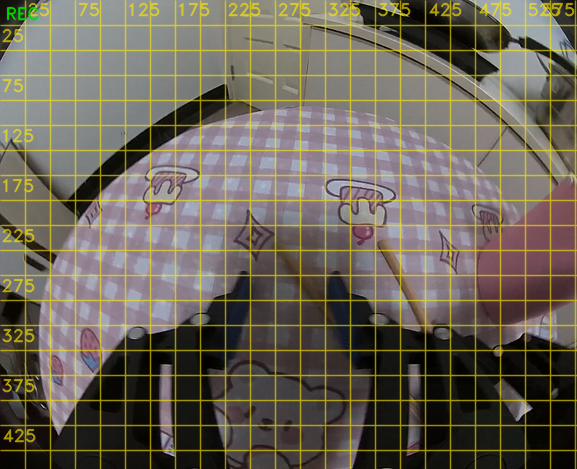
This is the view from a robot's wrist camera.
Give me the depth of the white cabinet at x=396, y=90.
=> 0.288 m
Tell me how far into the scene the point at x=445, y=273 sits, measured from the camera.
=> 0.127 m
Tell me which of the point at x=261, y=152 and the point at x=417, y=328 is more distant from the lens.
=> The point at x=261, y=152
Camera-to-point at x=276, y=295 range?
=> 0.120 m
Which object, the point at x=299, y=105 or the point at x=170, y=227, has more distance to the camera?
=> The point at x=299, y=105
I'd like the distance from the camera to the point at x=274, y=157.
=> 0.170 m
